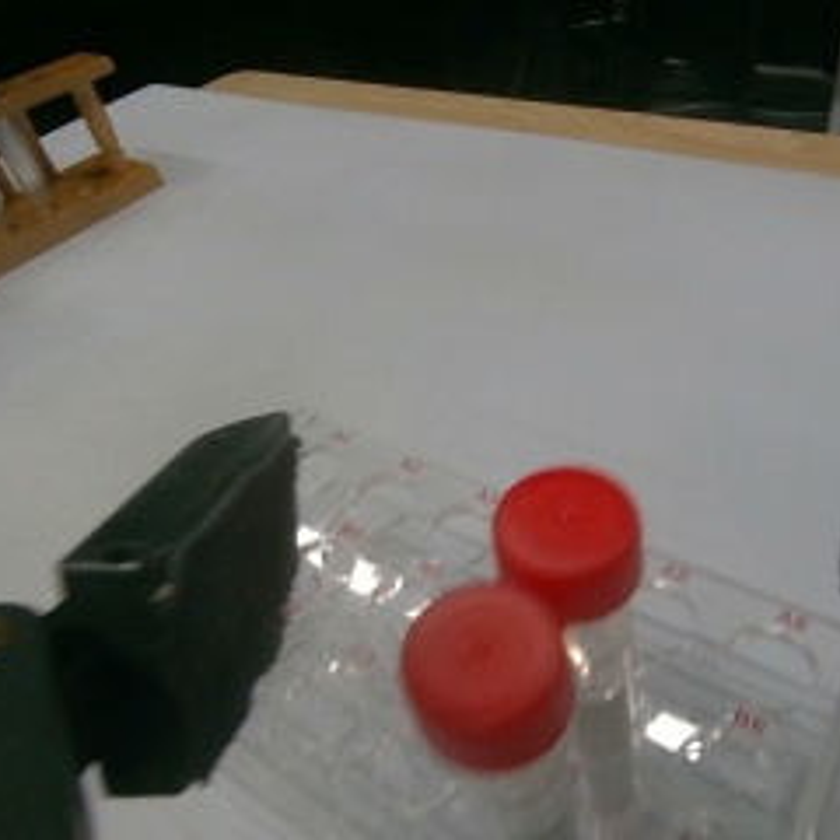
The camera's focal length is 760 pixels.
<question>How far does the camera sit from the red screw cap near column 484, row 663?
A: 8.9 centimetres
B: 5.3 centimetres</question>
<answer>A</answer>
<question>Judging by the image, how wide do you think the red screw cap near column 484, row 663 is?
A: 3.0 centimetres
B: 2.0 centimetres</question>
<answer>B</answer>
